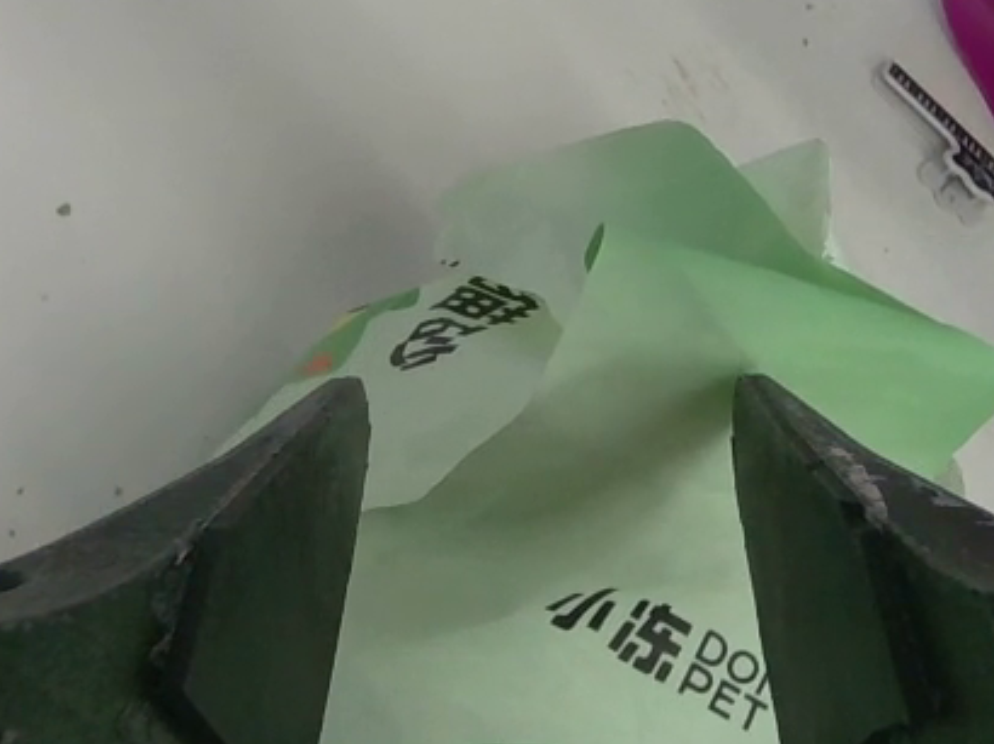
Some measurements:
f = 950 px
Is the bag at (549, 687) within a radius of 10 cm around the gripper fingertips?
1. Yes
2. No
1.
